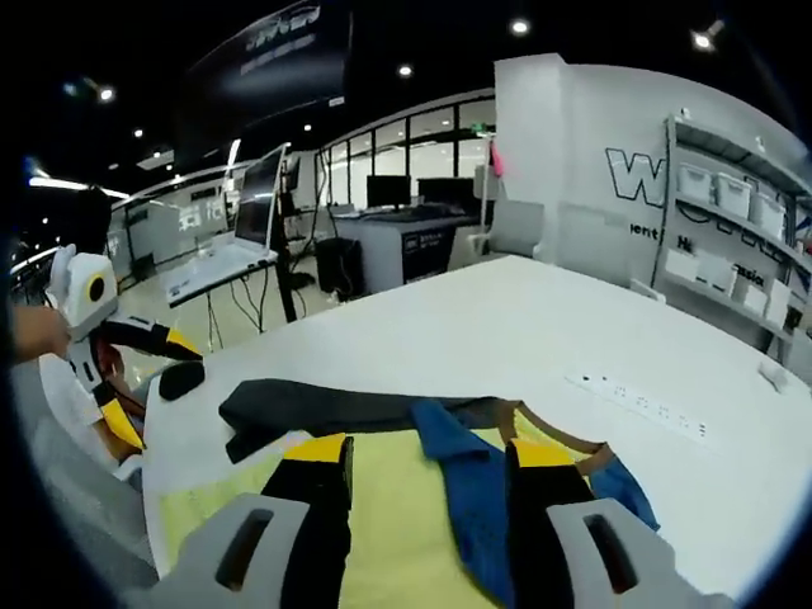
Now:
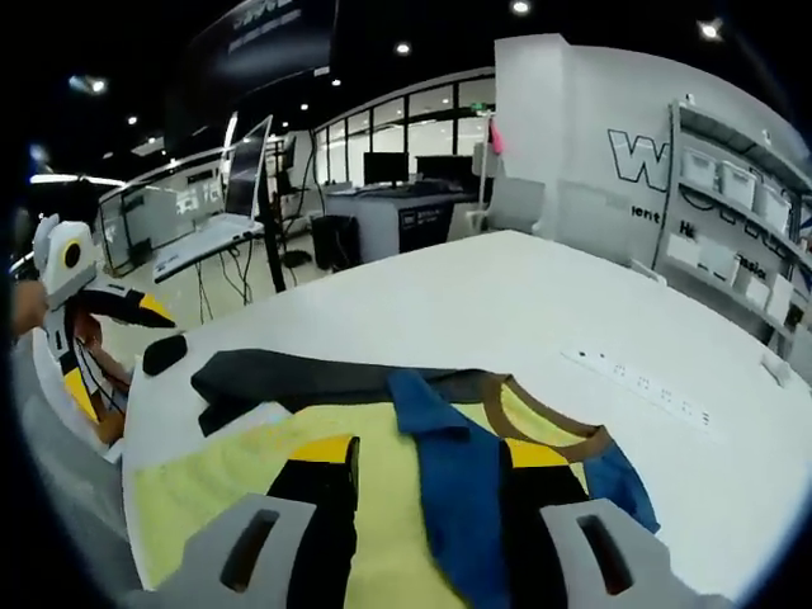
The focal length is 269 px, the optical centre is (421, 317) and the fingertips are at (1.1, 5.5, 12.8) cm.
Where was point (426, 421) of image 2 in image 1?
[449, 446]
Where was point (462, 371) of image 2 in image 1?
[477, 399]
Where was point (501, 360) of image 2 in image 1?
[509, 387]
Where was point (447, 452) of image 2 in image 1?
[470, 474]
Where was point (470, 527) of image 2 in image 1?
[493, 537]
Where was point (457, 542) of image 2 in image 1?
[482, 551]
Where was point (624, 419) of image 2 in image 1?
[625, 436]
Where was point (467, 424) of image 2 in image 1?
[486, 447]
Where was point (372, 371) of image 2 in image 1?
[395, 400]
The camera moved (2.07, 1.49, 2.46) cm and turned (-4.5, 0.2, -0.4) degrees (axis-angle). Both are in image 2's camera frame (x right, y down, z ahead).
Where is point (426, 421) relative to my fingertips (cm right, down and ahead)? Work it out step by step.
In image 1: (449, 446)
Lens distortion: too large to triangulate
Depth by eye ≈ 22.2 cm
Right of the camera ≈ 0.4 cm
Down from the camera ≈ 9.1 cm
Offset = (right, down, depth) - fingertips = (0.4, 9.1, 22.2) - (1.1, 5.5, 12.8) = (-0.7, 3.6, 9.4) cm
Is that point where the fingertips would close? no
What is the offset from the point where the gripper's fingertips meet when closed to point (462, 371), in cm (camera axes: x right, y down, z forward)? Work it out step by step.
In image 1: (477, 399)
Lens distortion: too large to triangulate
Depth by eye ≈ 29.3 cm
Right of the camera = (x - centre x) · depth / focal length = (462 - 421) · 29.3 / 269 = 4.5 cm
Down from the camera = (y - centre y) · depth / focal length = (371 - 317) · 29.3 / 269 = 5.9 cm
Offset = (right, down, depth) - fingertips = (4.5, 5.9, 29.3) - (1.1, 5.5, 12.8) = (3.4, 0.4, 16.5) cm
Is that point where the fingertips would close? no
